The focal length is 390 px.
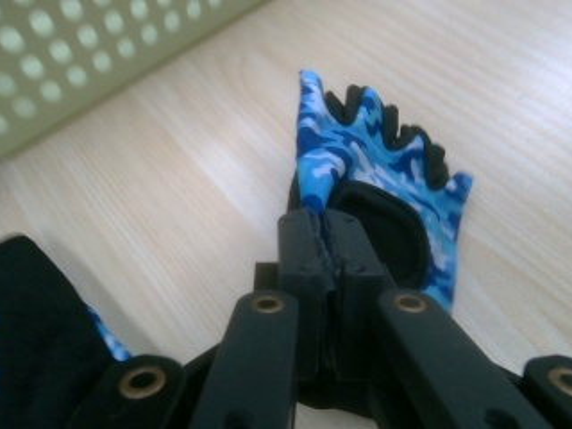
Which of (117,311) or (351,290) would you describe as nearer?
(351,290)

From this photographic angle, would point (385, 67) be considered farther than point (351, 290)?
Yes

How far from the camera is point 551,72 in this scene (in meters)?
0.21

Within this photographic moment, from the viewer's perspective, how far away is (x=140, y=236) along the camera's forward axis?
0.588ft

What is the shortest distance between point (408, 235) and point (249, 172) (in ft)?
0.29

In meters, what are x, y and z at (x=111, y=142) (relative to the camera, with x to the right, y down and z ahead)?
(-0.094, -0.039, 0.206)

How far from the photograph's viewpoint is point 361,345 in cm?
7.6

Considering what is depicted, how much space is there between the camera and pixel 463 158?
19.1 centimetres

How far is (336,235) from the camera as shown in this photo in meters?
0.09

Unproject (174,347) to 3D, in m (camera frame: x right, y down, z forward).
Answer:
(-0.045, 0.054, 0.155)

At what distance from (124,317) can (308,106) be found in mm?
114

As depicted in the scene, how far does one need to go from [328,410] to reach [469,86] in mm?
180

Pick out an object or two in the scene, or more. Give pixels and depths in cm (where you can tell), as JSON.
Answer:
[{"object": "pale yellow perforated basket", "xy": [34, 63], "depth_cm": 17.9}, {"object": "blue camouflage glove", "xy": [374, 143]}]

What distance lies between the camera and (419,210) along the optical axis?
0.505 ft

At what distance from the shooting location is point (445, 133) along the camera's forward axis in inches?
7.81

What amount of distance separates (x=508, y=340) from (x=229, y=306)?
111mm

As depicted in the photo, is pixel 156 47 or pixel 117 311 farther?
pixel 156 47

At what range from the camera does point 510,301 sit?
6.21 inches
